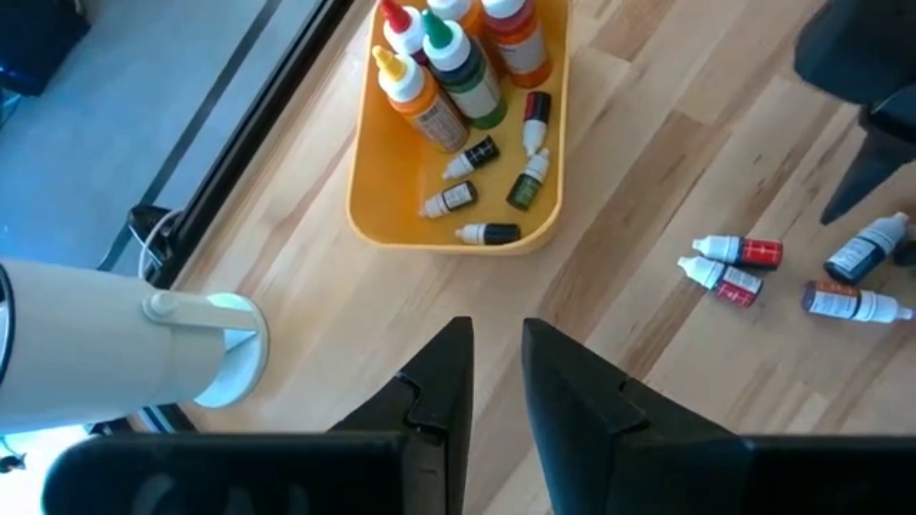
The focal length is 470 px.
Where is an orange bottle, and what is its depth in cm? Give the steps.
Position in the image: (418, 99)
Endpoints: (402, 113), (434, 81)
Span in pixels = sqrt((434 - 402)^2 + (113 - 81)^2) = 45 px
True span: about 3.1 cm
Distance from the camera = focal length * true span / span in pixels = 470 * 3.1 / 45 = 32.4 cm
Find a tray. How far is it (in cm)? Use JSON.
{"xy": [398, 165], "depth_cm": 35.8}
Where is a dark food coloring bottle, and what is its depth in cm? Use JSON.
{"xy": [866, 249], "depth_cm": 26.1}
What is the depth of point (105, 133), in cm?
195.5
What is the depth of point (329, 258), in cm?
41.0
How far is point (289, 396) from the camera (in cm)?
39.7
